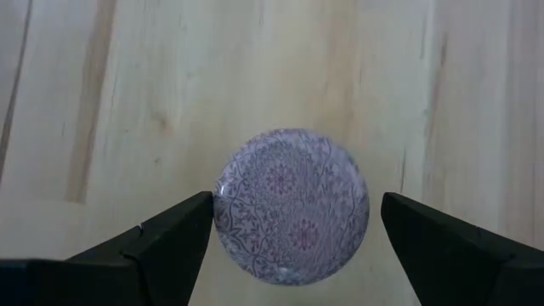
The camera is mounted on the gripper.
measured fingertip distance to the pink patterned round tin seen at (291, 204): 0.7cm.
